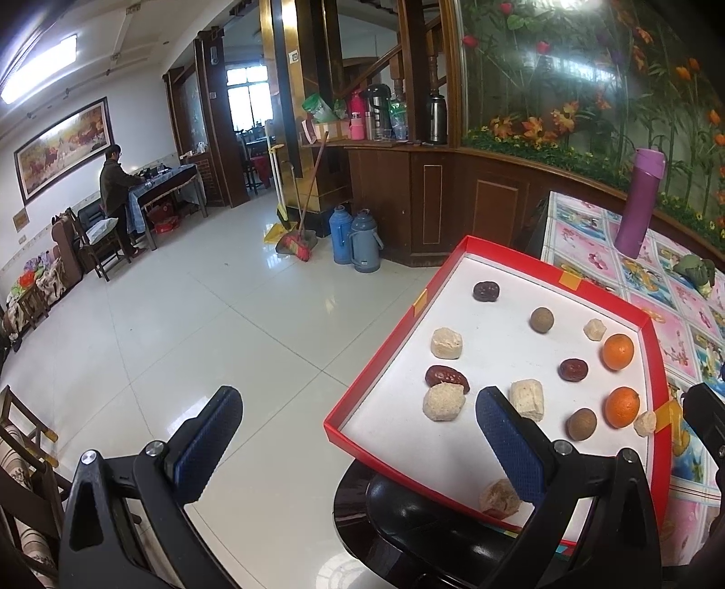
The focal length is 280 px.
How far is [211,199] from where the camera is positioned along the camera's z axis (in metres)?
3.216

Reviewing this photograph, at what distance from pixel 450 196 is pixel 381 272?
0.620 meters

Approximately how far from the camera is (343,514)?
0.168 m

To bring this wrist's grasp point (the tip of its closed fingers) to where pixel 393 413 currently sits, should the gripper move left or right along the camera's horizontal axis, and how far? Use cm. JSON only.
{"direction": "right", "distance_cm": 2.3}

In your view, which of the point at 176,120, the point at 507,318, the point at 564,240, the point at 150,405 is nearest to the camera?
the point at 507,318

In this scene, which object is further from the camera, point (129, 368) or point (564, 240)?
point (129, 368)

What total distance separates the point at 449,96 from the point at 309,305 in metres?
1.364

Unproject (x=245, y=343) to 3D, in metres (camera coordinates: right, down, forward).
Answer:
(-0.579, 0.186, 1.323)

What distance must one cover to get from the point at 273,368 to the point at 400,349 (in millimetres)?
1096

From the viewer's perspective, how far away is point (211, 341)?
135.2 centimetres

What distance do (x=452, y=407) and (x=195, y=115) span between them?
4422 mm

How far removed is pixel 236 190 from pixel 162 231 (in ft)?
3.698

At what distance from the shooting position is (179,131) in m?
3.040

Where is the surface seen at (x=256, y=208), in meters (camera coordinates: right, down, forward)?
(-1.201, -1.146, 2.957)

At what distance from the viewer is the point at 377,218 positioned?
1.633 metres

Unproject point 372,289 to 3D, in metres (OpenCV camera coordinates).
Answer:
(0.072, -0.098, 1.576)

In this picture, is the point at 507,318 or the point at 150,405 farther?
the point at 150,405

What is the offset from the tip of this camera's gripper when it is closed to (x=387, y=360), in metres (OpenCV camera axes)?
(0.020, 0.004, 0.067)

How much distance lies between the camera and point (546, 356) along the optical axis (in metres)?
0.199

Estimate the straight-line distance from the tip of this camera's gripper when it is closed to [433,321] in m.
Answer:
0.126

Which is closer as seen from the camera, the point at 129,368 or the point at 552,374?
the point at 552,374

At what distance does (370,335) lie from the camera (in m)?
1.308

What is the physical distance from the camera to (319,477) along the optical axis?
2.670ft

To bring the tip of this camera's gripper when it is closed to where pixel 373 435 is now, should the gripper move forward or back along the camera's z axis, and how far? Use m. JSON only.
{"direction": "forward", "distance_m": 0.034}

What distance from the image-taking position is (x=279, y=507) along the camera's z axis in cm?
72.8

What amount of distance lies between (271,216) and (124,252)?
6.031 ft

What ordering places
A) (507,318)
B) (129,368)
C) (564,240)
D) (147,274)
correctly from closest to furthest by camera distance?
(507,318) < (564,240) < (129,368) < (147,274)
